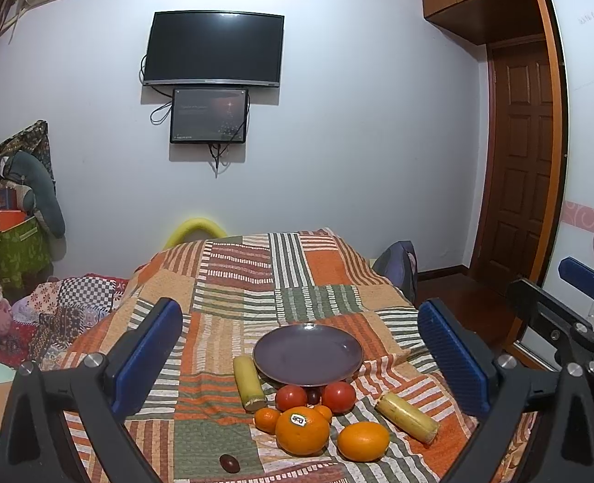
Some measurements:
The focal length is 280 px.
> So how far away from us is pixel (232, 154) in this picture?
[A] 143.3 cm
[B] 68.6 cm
A
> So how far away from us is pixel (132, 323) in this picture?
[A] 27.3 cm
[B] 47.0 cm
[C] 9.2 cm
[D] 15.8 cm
B
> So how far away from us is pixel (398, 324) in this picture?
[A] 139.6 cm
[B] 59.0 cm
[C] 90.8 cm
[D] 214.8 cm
B
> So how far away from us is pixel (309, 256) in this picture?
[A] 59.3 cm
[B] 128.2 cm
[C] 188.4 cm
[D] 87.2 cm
D
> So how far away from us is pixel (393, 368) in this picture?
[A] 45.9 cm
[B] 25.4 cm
A
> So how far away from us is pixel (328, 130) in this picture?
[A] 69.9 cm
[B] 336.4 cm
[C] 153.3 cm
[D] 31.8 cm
C
